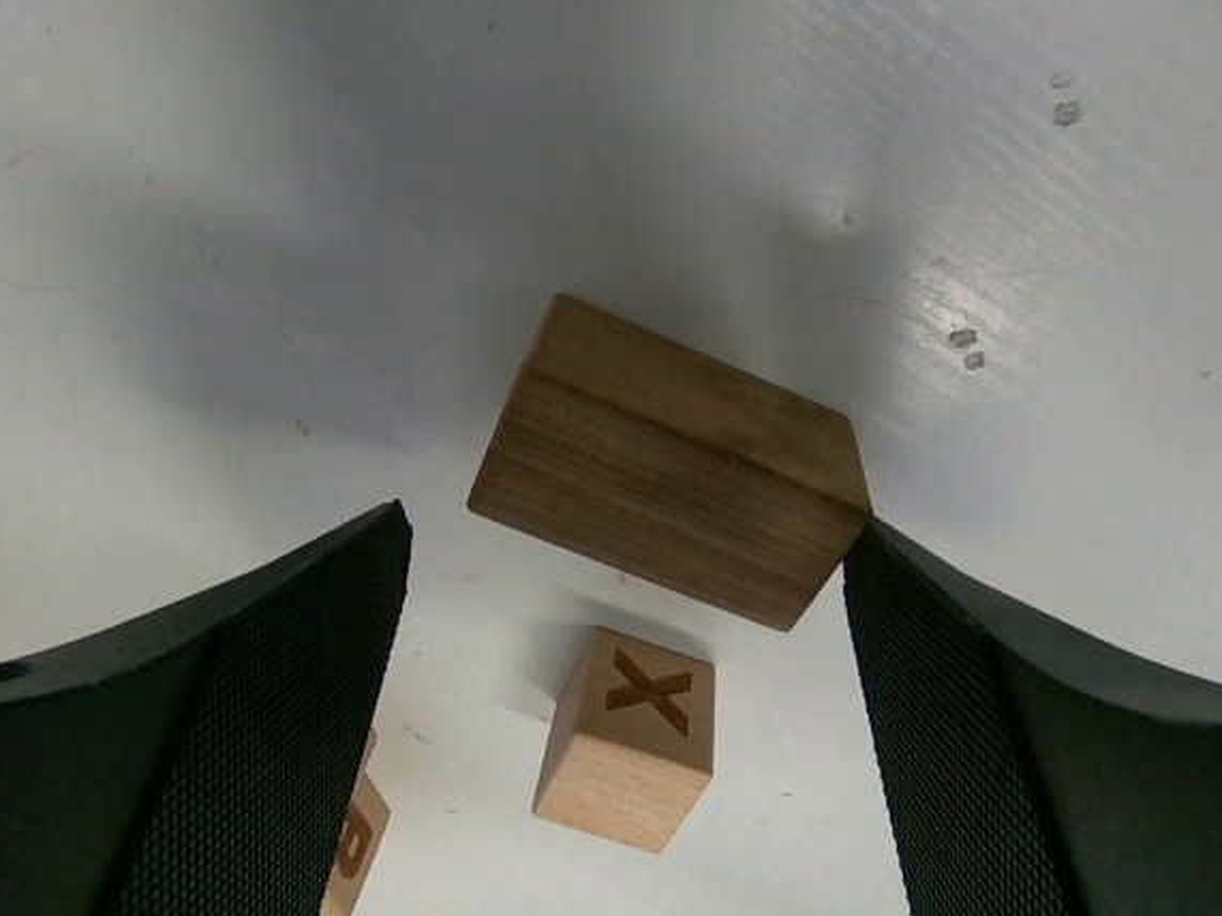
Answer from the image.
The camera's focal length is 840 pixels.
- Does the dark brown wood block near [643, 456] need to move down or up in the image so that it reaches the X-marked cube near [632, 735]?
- Down.
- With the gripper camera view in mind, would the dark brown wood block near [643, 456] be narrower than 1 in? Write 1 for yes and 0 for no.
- 0
